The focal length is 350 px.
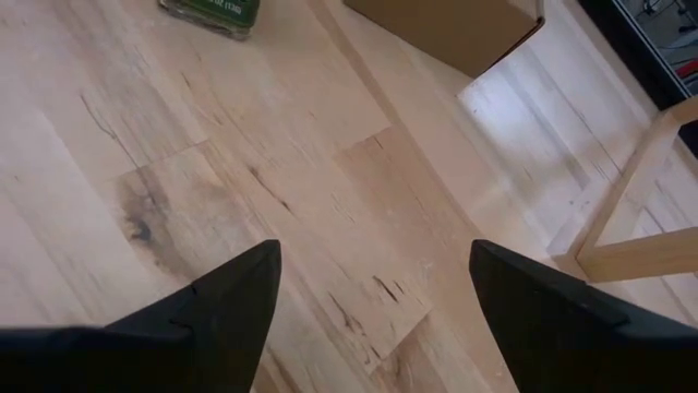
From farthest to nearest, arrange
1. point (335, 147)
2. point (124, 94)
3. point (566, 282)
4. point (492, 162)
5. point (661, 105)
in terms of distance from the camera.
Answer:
point (661, 105)
point (492, 162)
point (335, 147)
point (124, 94)
point (566, 282)

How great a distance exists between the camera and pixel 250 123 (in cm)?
15.4

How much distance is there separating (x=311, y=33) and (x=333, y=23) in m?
0.017

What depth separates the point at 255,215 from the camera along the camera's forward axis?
0.142 meters

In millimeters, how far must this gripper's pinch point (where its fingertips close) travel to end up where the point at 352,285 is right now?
46

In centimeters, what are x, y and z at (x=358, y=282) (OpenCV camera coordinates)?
(0.5, 3.7, 15.1)

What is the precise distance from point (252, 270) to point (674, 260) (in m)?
0.216

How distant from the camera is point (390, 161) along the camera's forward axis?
18.1cm

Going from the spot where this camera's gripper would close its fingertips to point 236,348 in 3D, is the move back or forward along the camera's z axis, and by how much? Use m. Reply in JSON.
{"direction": "back", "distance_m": 0.037}

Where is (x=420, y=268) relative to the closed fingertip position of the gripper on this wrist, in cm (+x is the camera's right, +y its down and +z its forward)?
(2.4, 1.5, 5.8)

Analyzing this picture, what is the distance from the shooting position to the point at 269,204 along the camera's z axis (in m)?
0.146

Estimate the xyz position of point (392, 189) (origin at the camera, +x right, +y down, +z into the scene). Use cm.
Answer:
(2.2, -0.3, 17.5)

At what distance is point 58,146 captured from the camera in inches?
4.77

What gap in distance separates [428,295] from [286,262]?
0.224 feet

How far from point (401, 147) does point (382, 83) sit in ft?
0.130

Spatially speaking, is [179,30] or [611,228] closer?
[179,30]

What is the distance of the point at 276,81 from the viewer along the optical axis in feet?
0.550

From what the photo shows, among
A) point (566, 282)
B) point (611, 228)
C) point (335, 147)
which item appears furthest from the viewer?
point (611, 228)

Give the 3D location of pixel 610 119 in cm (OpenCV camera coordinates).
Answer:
(22.5, -6.5, 30.1)

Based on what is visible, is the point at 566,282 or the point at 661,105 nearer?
the point at 566,282

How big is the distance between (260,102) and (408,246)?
0.096m

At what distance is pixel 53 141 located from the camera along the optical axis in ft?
0.397

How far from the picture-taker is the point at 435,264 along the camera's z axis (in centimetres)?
17.1

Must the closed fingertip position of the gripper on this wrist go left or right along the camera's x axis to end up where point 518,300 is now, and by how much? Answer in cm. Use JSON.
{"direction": "right", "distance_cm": 3.0}

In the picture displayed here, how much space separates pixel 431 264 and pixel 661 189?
0.257 metres

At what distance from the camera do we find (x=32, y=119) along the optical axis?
0.395 ft
